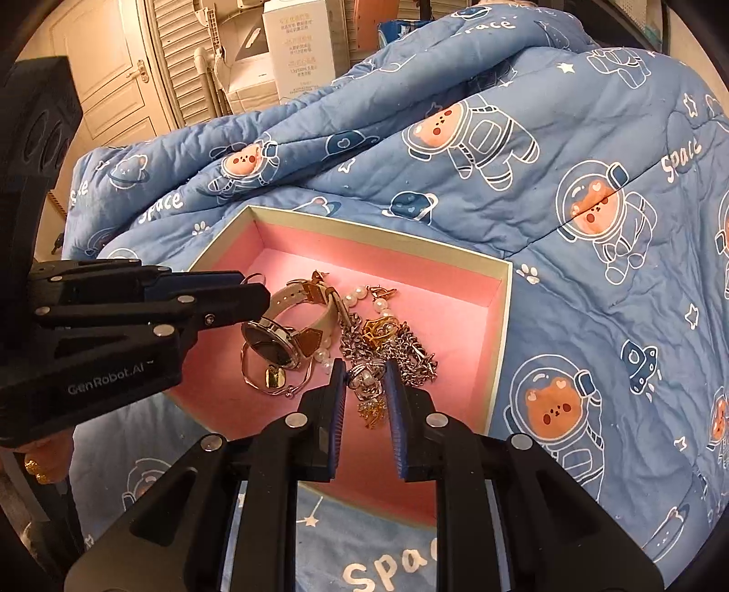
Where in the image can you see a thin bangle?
(256, 381)

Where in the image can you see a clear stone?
(365, 379)

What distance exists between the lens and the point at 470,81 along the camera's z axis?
215 millimetres

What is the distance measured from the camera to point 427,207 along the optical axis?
0.782 feet

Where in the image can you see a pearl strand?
[359,296]

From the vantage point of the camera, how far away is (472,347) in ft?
0.57

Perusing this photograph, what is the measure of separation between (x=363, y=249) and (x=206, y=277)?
0.11 metres

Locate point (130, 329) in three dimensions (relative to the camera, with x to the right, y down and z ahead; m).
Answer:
(-0.070, 0.011, 0.062)

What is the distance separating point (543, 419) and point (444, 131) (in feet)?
0.73

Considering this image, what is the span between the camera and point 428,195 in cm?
23.5

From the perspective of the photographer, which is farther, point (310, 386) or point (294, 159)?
point (294, 159)

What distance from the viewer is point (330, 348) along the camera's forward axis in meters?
0.18

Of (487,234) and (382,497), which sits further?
(487,234)

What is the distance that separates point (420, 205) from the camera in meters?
0.24

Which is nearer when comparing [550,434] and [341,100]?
[550,434]

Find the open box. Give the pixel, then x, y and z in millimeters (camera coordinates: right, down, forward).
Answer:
(498, 327), at (72, 18, 138)

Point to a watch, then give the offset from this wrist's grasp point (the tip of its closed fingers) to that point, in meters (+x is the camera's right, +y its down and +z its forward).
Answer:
[273,344], offset (-0.054, -0.007, 0.026)

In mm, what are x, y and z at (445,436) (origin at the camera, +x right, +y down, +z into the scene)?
(23, 41, 71)

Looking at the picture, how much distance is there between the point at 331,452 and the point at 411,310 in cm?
13.4

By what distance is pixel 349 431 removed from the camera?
0.15 metres

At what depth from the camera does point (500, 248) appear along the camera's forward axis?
0.22 m

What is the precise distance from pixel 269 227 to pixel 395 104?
165mm
